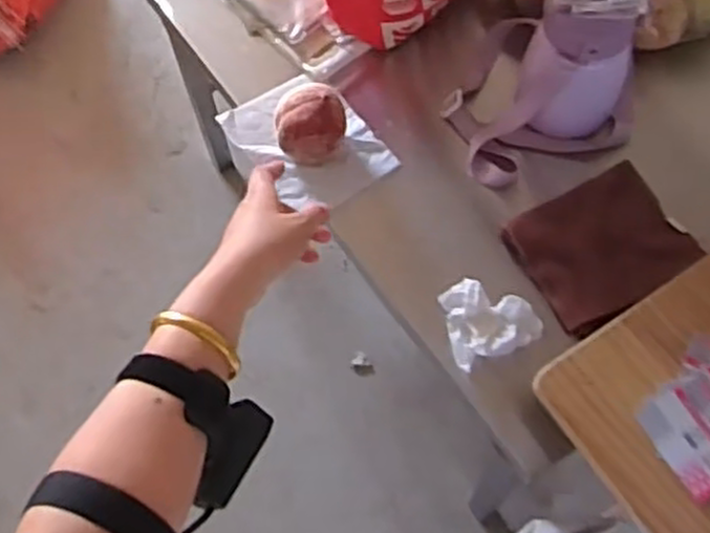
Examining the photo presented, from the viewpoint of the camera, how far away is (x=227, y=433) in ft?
1.709

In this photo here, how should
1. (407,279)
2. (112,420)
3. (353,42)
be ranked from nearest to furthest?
(112,420), (407,279), (353,42)

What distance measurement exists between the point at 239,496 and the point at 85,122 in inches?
28.34

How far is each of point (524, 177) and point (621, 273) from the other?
0.176 meters

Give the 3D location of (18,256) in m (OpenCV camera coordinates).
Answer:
(-0.583, -0.020, 1.366)

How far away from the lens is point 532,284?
789 millimetres

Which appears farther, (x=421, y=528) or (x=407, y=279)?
(x=421, y=528)

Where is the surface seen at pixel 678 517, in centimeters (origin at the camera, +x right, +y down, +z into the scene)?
(25.1, 19.4, 65.1)

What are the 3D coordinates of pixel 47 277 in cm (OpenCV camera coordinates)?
(-53.6, 1.6, 138.0)

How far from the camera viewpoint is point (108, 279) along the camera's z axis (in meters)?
1.416

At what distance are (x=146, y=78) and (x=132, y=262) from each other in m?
0.341

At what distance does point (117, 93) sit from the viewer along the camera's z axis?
143.2 centimetres

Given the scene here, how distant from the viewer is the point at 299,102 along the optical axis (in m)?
0.812

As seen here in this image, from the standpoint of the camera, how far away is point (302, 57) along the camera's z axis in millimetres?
913

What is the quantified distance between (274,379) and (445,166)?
481mm

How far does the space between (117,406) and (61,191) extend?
1013mm

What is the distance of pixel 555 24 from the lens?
752 mm

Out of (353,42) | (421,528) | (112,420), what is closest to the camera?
(112,420)

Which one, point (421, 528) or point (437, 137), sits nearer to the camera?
point (437, 137)

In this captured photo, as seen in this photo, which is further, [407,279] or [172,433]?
[407,279]

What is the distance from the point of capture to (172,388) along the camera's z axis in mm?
482

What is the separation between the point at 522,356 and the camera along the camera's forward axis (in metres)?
0.762

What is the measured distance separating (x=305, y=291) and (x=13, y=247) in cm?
52.4
